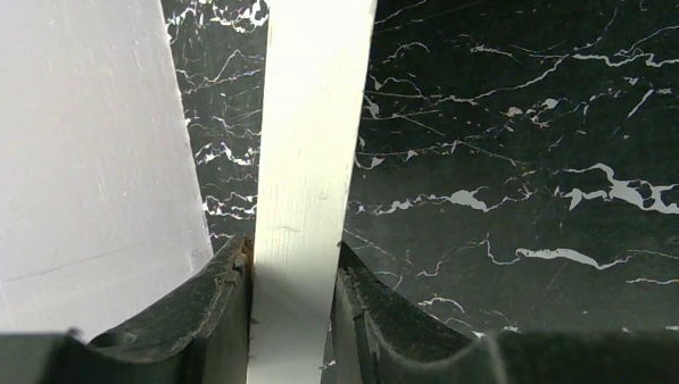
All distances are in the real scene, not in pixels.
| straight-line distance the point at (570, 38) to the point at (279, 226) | 23.0 centimeters |
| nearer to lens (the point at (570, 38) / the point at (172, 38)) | the point at (570, 38) |
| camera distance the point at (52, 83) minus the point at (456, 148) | 13.9 centimeters |
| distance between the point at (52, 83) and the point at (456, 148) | 40.9 centimeters |
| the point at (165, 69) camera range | 56.8 centimeters |
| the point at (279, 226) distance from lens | 12.7 centimeters |
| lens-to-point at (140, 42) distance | 54.8 centimeters |
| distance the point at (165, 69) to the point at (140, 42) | 4.1 centimeters |
